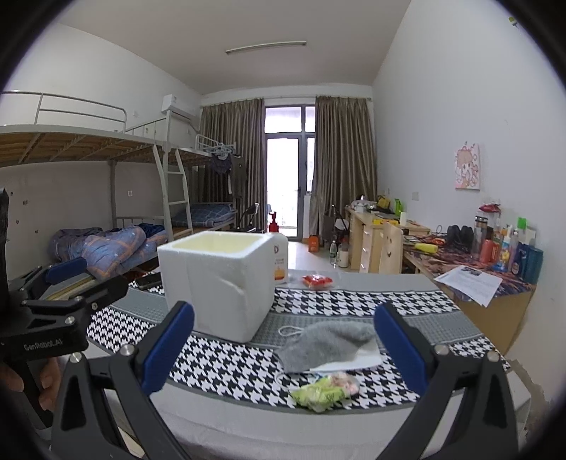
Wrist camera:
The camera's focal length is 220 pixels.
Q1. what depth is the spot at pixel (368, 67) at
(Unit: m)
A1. 2.463m.

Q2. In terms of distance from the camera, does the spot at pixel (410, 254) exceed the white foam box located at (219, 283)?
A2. Yes

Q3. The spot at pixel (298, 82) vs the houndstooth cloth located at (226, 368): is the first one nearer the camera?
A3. No

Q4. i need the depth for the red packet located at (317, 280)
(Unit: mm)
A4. Depth: 560mm.

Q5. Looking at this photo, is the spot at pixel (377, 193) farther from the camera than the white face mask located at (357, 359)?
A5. Yes

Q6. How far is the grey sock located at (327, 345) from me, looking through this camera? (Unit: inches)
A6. That's 11.2in.

